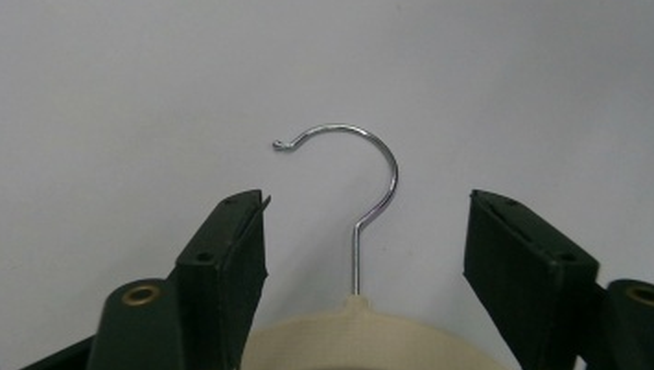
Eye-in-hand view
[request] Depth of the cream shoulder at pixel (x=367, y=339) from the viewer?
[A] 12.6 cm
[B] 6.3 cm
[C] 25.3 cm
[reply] A
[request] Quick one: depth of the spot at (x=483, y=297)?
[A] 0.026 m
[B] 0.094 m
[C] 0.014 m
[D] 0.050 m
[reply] B
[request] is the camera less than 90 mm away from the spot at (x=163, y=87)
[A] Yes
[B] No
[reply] B
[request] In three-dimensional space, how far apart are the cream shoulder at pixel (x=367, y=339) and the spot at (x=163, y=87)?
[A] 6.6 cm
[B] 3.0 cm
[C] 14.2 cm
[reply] C
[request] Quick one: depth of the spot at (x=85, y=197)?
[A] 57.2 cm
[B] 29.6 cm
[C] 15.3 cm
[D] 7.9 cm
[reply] C
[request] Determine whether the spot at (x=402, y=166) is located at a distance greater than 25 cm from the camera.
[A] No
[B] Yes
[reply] A
